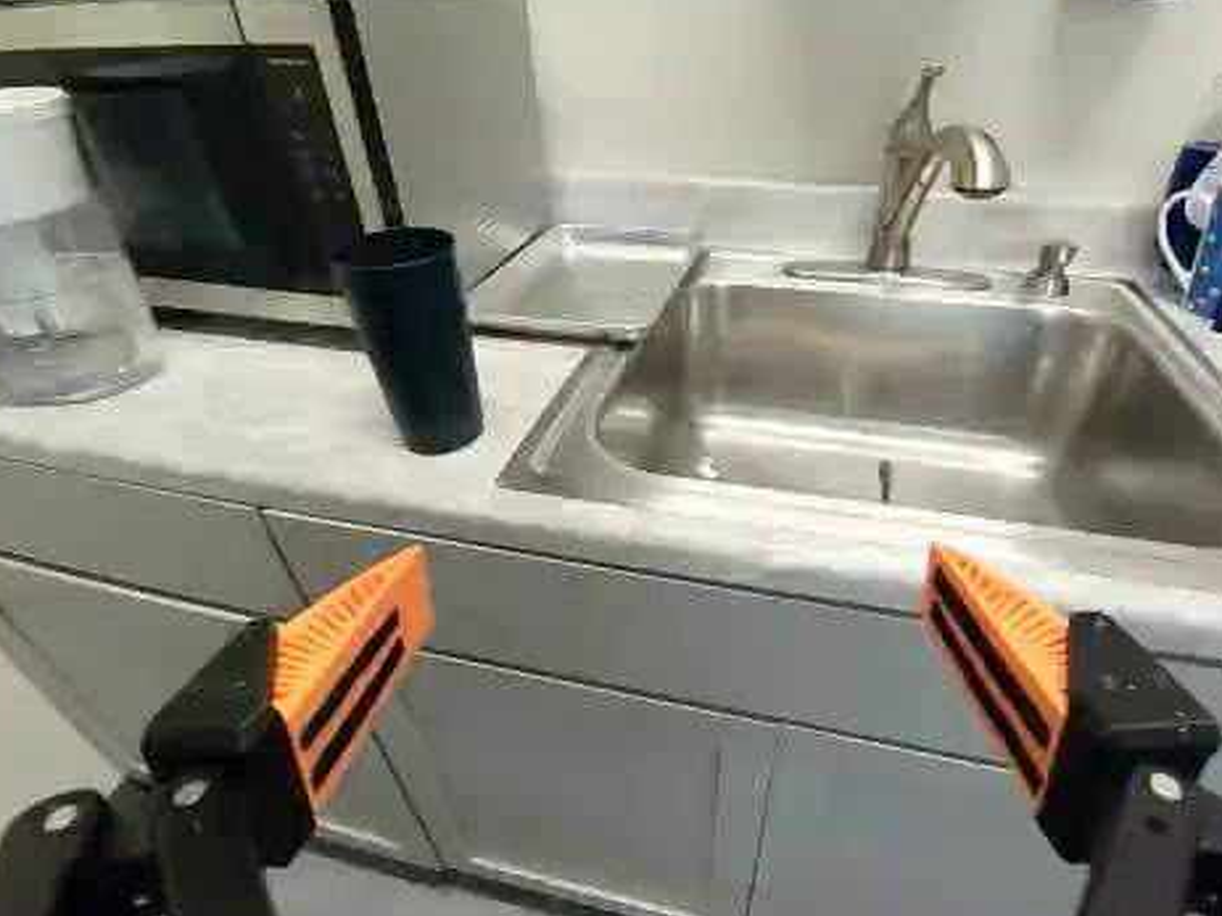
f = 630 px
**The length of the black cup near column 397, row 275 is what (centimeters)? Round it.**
Somewhere around 18 cm.

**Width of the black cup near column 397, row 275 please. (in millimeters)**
Something like 73 mm.

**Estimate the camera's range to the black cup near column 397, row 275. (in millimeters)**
Depth: 431 mm.

